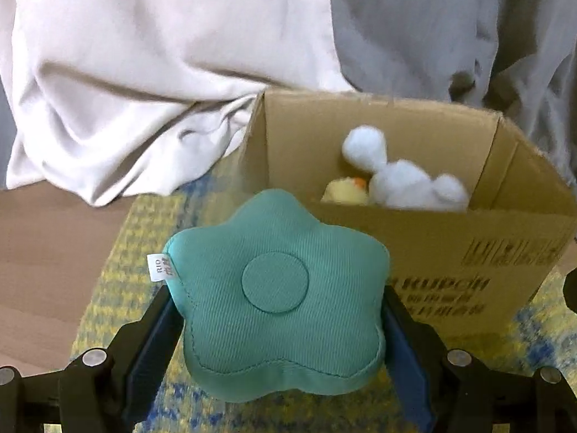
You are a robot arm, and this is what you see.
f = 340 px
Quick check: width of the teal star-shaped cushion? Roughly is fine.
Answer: 0.07 metres
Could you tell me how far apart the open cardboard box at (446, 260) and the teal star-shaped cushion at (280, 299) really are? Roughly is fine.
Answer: 0.13 metres
